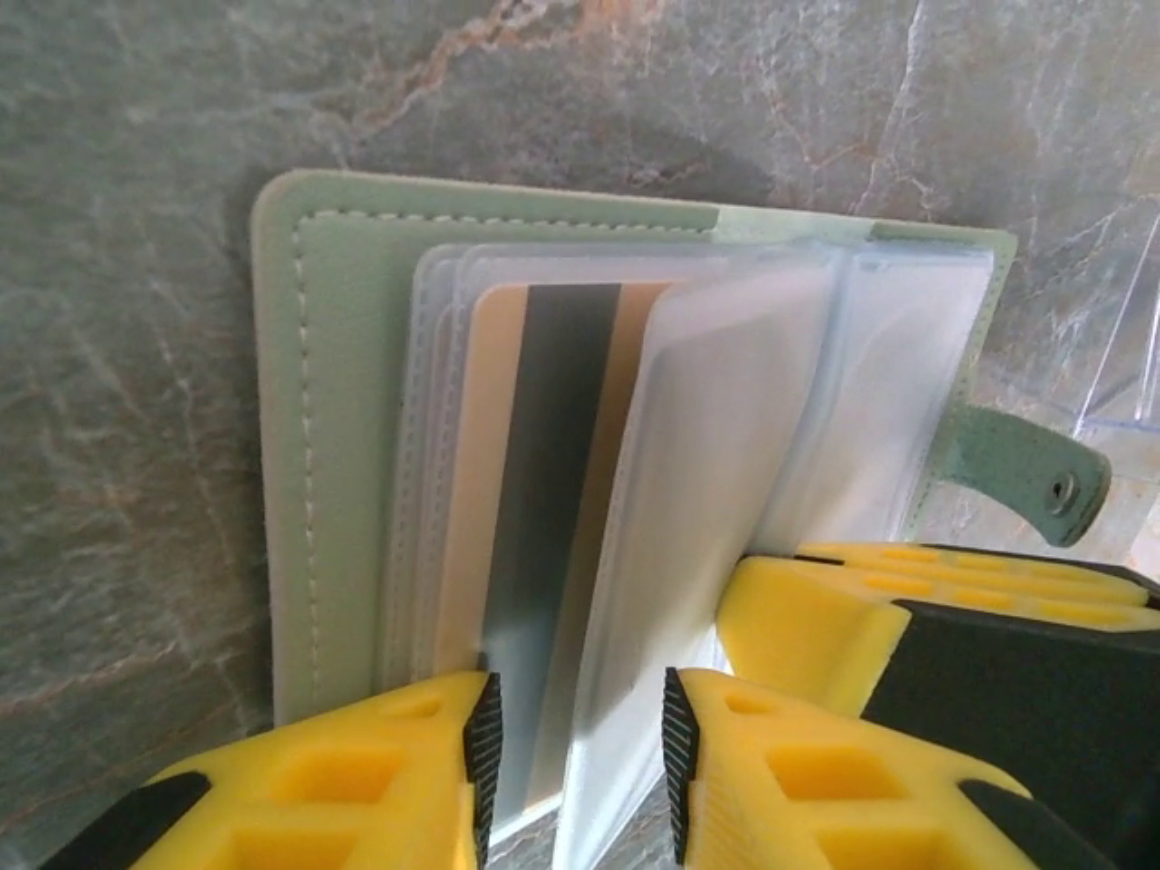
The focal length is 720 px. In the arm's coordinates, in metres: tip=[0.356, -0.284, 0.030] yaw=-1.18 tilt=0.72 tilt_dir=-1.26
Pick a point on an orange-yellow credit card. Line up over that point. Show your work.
Orange-yellow credit card: at (544, 544)
Going straight down, the gripper lands at: (532, 656)
Offset right in the image ≈ 0.003 m
Offset up in the image ≈ 0.018 m
Image right, in the arm's axes = (cos(yaw), sin(yaw)) = (cos(-1.18), sin(-1.18)) = (0.381, -0.925)
Image up, in the arm's axes = (-sin(yaw), cos(yaw)) = (0.925, 0.381)
Move = offset right × image right + offset up × image up = 0.003 × (0.381, -0.925) + 0.018 × (0.925, 0.381) = (0.018, 0.004) m
Goal = tip + move = (0.356, -0.284) + (0.018, 0.004) = (0.374, -0.280) m
Length of the move = √(0.018² + 0.004²) = 0.018 m
Lined up already (within 0.02 m)? 0.018 < 0.02, so yes
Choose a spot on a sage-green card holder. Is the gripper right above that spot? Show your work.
Sage-green card holder: at (325, 455)
Going straight down, the gripper lands at: (532, 656)
Offset right in the image ≈ -0.021 m
Offset up in the image ≈ 0.039 m
Image right, in the arm's axes = (cos(yaw), sin(yaw)) = (cos(-1.18), sin(-1.18)) = (0.381, -0.925)
Image up, in the arm's axes = (-sin(yaw), cos(yaw)) = (0.925, 0.381)
Move = offset right × image right + offset up × image up = -0.021 × (0.381, -0.925) + 0.039 × (0.925, 0.381) = (0.028, 0.034) m
Goal = tip + move = (0.356, -0.284) + (0.028, 0.034) = (0.384, -0.250) m
Length of the move = √(0.028² + 0.034²) = 0.044 m
Lined up (within 0.02 m)? 0.044 ≥ 0.02, so no
